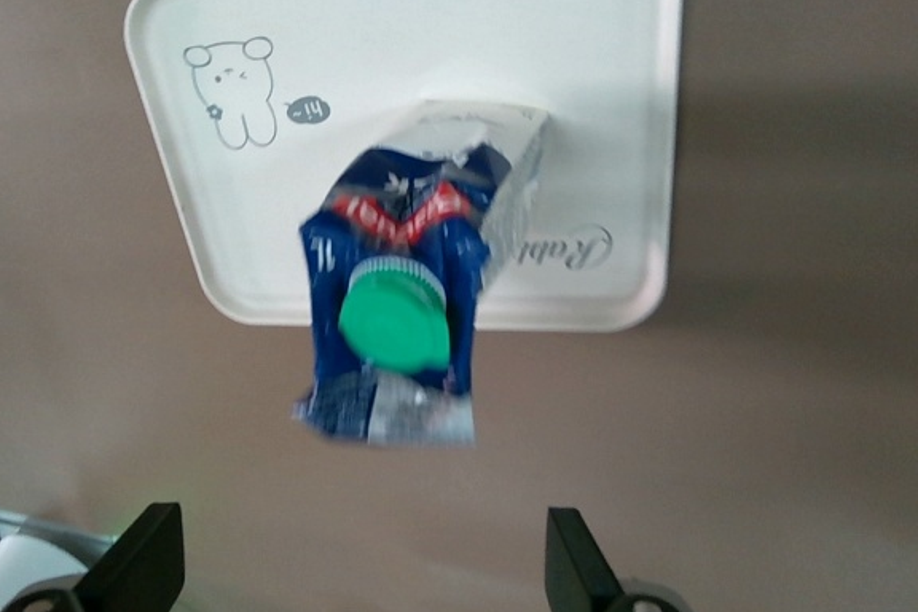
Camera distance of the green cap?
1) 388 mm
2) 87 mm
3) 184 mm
3
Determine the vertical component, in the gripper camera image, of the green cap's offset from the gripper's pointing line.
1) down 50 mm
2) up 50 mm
2
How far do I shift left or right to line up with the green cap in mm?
right 5 mm
